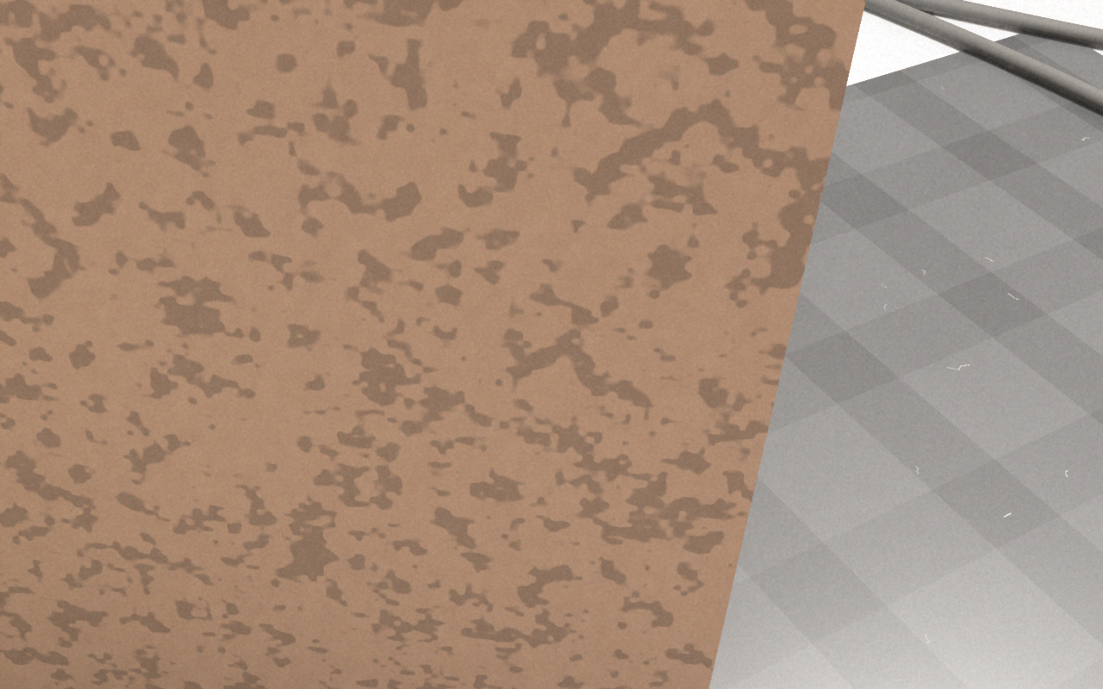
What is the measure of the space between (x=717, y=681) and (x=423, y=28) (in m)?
0.21

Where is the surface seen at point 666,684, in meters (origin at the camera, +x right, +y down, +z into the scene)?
(0.015, 0.043, 0.190)

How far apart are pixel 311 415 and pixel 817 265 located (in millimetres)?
281

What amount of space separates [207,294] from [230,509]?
32mm

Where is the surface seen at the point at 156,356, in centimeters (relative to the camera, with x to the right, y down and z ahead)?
(-4.2, 0.1, 16.0)

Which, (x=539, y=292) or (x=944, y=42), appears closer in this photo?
(x=539, y=292)

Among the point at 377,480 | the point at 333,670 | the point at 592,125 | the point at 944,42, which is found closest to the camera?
the point at 592,125

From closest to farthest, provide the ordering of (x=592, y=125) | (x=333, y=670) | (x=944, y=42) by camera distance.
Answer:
1. (x=592, y=125)
2. (x=333, y=670)
3. (x=944, y=42)

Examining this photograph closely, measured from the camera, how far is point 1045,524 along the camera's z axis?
352mm

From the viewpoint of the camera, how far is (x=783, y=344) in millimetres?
153

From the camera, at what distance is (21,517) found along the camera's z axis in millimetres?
178

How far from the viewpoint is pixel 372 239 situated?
5.82 inches

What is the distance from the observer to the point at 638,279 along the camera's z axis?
14.9 cm

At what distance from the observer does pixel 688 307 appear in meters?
0.15

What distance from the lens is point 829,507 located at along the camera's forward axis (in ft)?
1.15

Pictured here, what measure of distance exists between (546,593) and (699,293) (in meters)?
0.05

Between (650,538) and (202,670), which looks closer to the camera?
(650,538)

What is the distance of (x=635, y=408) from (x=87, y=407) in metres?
0.06

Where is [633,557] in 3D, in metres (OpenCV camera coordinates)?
(0.010, 0.025, 0.175)

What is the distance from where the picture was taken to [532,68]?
13.4 cm

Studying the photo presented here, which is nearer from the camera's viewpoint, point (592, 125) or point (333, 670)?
point (592, 125)

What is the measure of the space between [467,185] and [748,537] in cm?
21.5

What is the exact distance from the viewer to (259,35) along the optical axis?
13.4 cm
